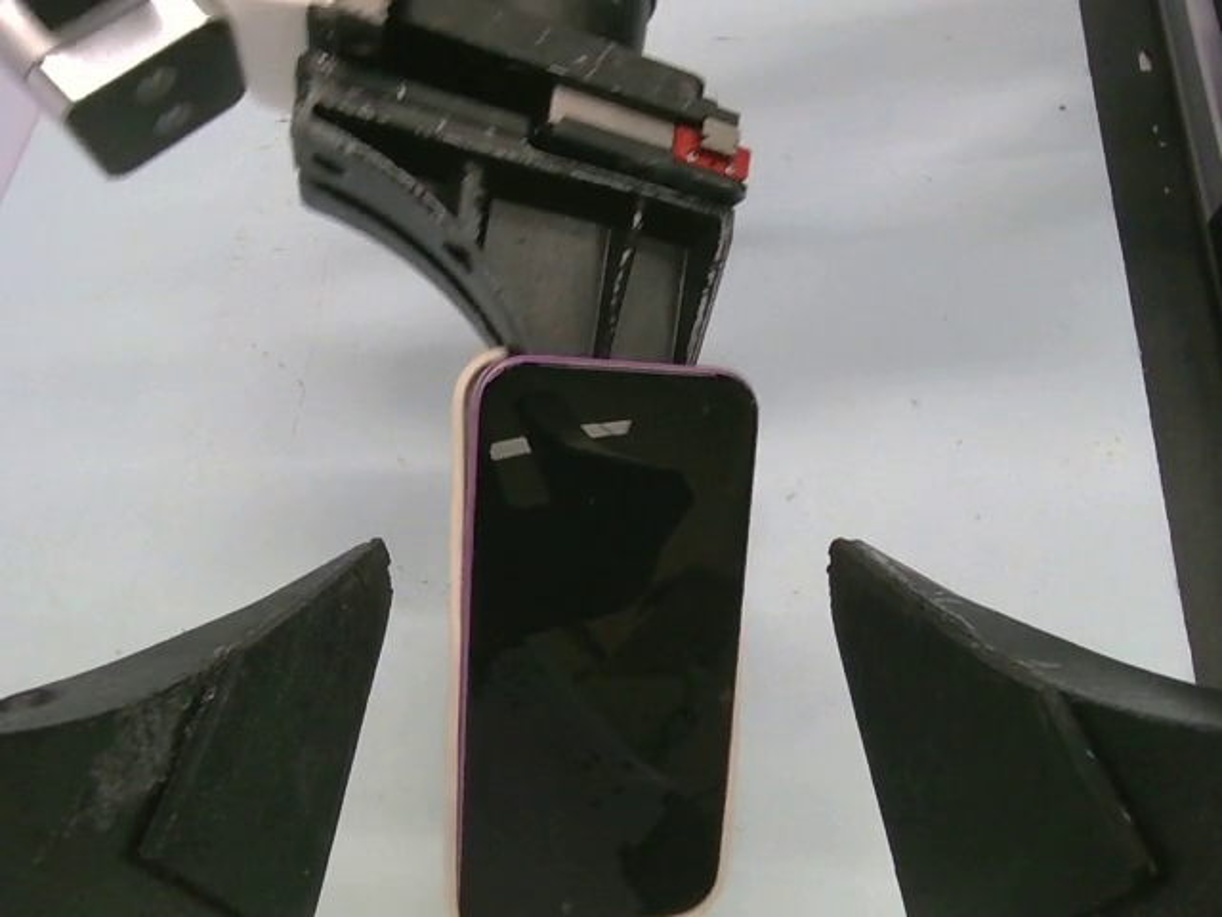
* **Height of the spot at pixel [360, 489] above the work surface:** 0.0 inches
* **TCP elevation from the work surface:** 6.4 inches
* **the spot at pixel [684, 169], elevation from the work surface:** 6.6 inches
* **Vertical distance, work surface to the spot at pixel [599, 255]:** 6.2 inches
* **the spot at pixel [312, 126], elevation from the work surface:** 8.1 inches
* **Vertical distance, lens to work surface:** 11.9 inches
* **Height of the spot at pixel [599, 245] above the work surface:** 6.2 inches
